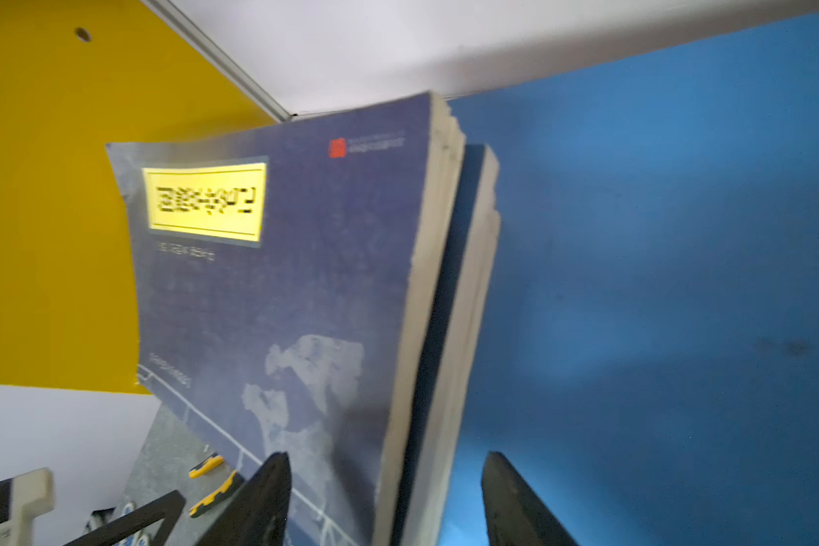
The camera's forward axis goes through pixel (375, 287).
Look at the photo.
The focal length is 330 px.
(1) Find x, y, z, in m, such that the label is at the fingertip point plus (x, y, z) along the camera axes x right, y up, z forward.
Solution: -0.077, 0.085, 0.051
(2) What translation, in m, carries the fingertip point onto the navy book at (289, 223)? Express it along the camera axes: x right, y up, z forward.
Solution: -0.032, 0.070, 0.021
